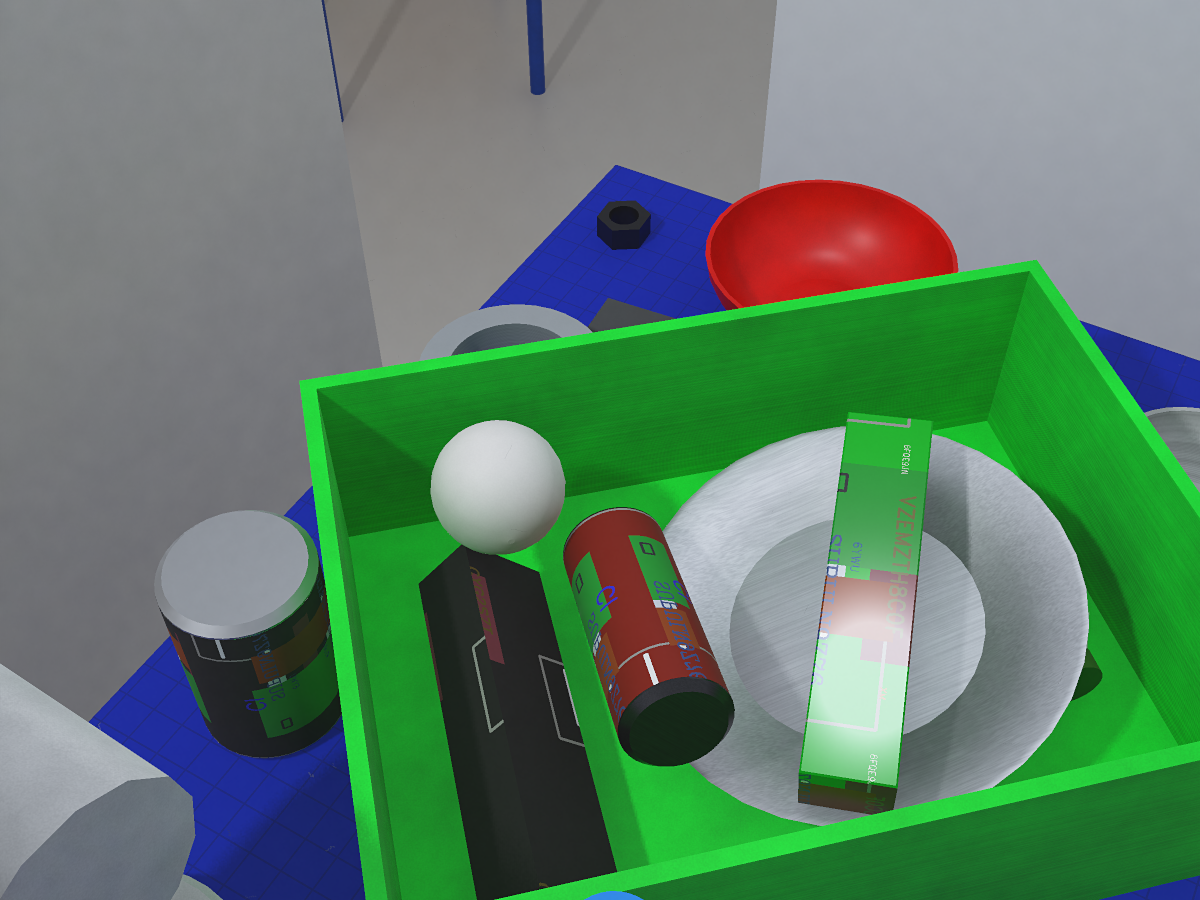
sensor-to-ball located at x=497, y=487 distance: 66.1 centimetres
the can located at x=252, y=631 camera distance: 61.4 centimetres
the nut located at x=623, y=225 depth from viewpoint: 94.9 centimetres
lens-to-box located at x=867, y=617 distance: 63.8 centimetres
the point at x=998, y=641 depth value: 67.6 centimetres
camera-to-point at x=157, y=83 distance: 96.4 centimetres
